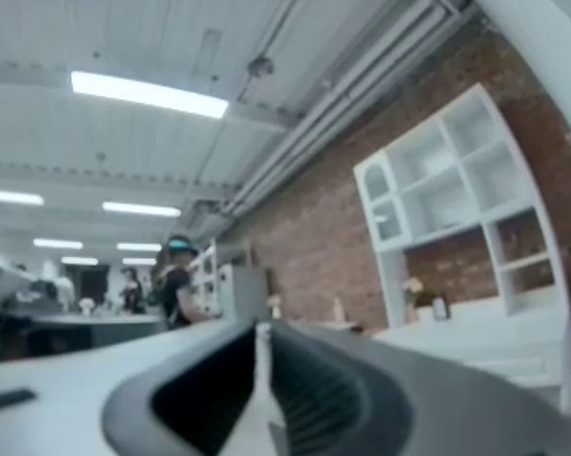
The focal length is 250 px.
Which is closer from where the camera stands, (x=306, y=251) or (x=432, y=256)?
(x=432, y=256)

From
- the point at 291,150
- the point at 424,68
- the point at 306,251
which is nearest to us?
the point at 424,68

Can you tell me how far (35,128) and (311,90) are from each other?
311.4 cm

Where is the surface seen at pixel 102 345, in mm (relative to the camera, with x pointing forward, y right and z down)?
(134, -119, 82)

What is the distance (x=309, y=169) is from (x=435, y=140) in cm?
154.2

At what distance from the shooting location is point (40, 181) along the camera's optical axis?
2.49m

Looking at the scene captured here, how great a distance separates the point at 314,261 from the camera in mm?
2766

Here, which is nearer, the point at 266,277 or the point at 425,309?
the point at 425,309

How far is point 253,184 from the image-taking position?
3.22 m

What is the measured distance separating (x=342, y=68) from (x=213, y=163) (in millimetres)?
2128

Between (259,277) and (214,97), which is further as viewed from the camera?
(259,277)

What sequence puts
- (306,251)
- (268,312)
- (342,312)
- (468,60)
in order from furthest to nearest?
(268,312) > (306,251) > (342,312) > (468,60)

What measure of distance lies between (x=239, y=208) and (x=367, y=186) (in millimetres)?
2633

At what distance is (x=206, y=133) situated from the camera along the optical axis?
8.710 ft

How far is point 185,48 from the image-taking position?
5.102 ft

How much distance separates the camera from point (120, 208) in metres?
3.48

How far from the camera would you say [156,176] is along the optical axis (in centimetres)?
337.1

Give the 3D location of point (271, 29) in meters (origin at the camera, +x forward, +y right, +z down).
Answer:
(1.528, -0.082, -1.503)

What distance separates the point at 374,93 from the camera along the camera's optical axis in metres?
1.90

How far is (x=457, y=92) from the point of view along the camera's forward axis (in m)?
1.40

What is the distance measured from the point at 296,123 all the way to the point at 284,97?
0.35 meters

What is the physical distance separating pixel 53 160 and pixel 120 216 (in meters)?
1.87

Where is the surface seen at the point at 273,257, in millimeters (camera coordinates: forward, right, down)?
(3554, -174, 430)
